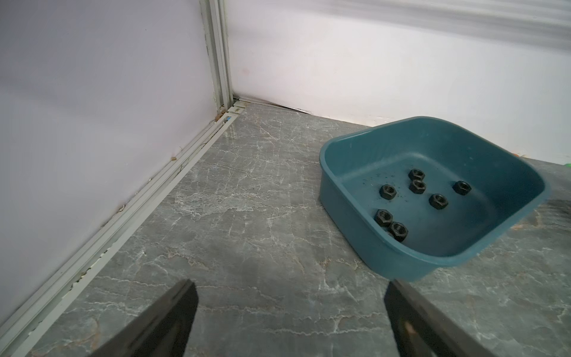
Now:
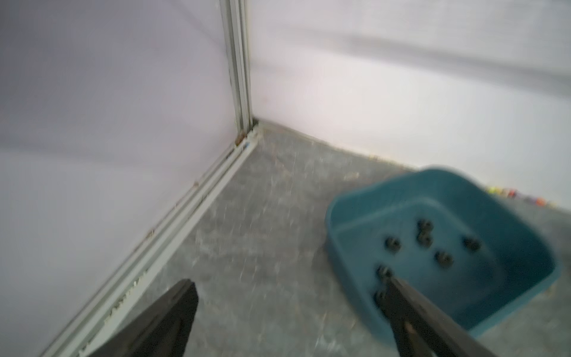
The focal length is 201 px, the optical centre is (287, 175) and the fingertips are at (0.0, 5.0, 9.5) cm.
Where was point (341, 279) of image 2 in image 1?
[340, 225]
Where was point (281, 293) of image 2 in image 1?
[276, 244]
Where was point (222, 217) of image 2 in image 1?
[205, 179]
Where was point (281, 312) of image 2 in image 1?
[277, 262]
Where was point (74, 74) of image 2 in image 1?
out of view
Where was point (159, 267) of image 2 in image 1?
[133, 230]
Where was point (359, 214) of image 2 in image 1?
[352, 167]
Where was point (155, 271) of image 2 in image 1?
[127, 235]
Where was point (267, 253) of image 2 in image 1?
[257, 209]
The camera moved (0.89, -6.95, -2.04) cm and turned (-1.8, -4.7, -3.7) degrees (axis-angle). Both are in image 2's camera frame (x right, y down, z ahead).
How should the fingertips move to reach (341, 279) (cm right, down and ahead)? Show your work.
Match in image 1: (340, 225)
Lens distortion: small
Without the rotation = (340, 225) rotated by (1.8, 4.7, 3.7) degrees = (354, 223)
Shift in y = 223 - 279 = -56 px
Pixels from centre = 223 - 175 = 48 px
Depth = (focal length * move down - pixels from centre * move ahead) / shift = (201 * (-6.95) - 48 * (-2.04)) / (-56) = (-1396.95 - (-97.92)) / (-56) = -1299.03 / (-56) = 23.2 cm
Right of the camera ~ 6.3 cm
Down from the camera ~ 11.2 cm
From the fingertips = (right, down, depth) - fingertips = (6.3, 11.2, 23.2) - (0.0, 5.0, 9.5) = (6.3, 6.2, 13.7) cm
Between the fingers? no
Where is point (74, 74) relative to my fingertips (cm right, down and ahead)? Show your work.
Match in image 1: out of view, so can't triangulate
Depth ~ 19.0 cm
Right of the camera ~ -20.3 cm
Down from the camera ~ -9.0 cm
From the fingertips = (right, down, depth) - fingertips = (-20.3, -9.0, 19.0) - (0.0, 5.0, 9.5) = (-20.3, -14.0, 9.5) cm
Between the fingers? no
